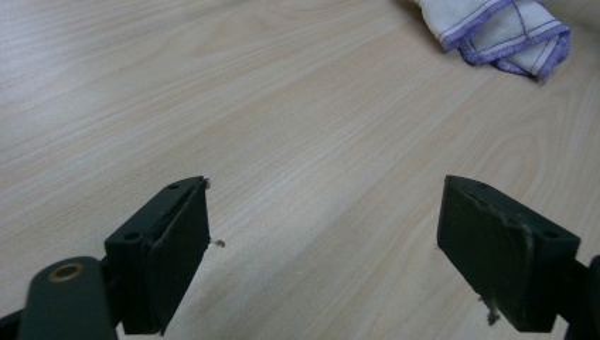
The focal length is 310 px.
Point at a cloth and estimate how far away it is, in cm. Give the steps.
Location: (505, 33)
Opposite edges: (439, 40), (568, 40)
Size in the image = 568 - 439 = 129 px
Physical size ≈ 9.7 cm
Distance from the camera = focal length · physical size / size in the image = 310 · 9.7 / 129 = 23.3 cm
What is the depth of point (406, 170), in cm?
16.7
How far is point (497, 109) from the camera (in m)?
0.212
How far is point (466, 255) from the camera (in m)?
0.083
